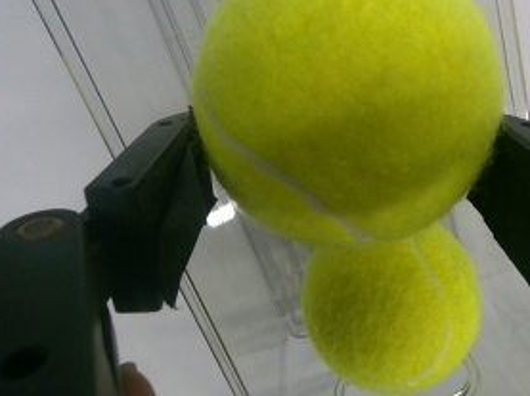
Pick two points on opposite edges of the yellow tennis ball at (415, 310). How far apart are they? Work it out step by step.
Actual span: about 6.1 cm
Endpoints: (309, 331), (480, 298)
Span in pixels = sqrt((480 - 309)^2 + (331 - 298)^2) = 174 px
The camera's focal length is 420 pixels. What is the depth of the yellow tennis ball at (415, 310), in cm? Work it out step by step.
Depth = focal length * actual span / span in pixels = 420 * 6.1 / 174 = 14.7 cm
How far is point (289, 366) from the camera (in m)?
0.211
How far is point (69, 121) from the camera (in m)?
0.164
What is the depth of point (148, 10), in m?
0.154
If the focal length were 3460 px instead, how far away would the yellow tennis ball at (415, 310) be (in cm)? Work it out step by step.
Depth = focal length * actual span / span in pixels = 3460 * 6.1 / 174 = 121.3 cm
